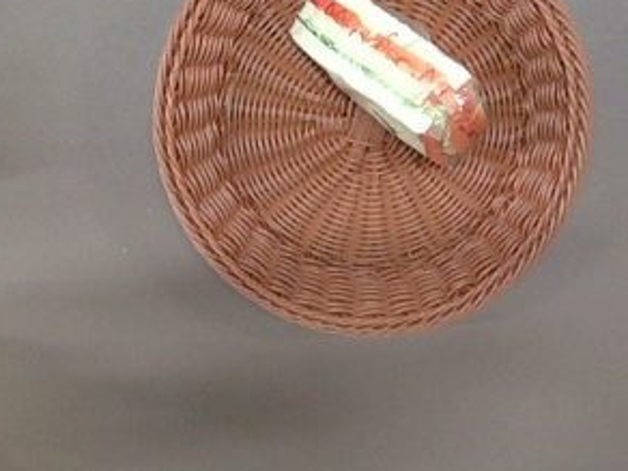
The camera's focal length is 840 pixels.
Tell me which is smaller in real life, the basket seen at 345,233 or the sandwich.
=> The sandwich
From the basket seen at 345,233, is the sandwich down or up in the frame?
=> Up
